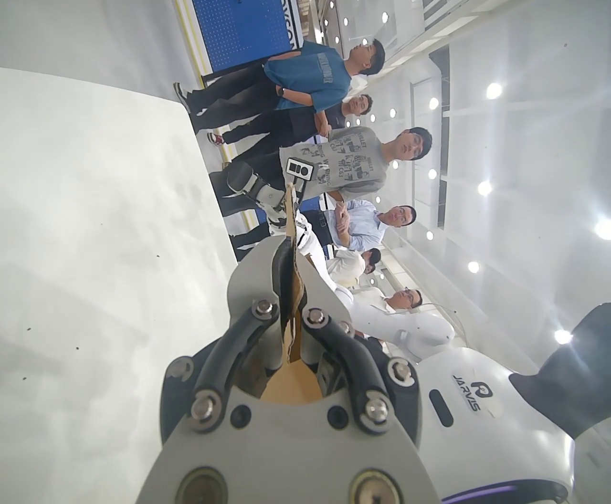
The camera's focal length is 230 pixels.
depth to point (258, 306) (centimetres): 9
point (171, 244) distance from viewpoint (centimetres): 43
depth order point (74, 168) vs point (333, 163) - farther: point (333, 163)
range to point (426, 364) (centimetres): 49
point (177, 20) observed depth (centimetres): 205
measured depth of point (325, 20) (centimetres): 412
